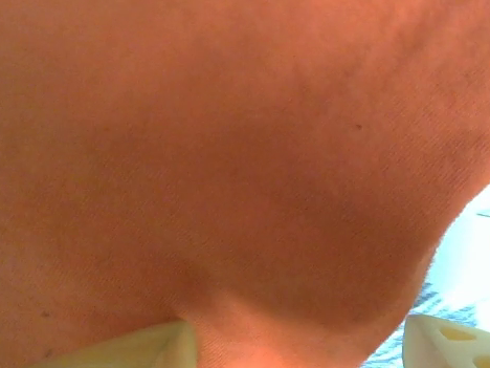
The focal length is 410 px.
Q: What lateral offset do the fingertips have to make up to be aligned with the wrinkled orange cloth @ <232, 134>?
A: Around 1.3 centimetres left.
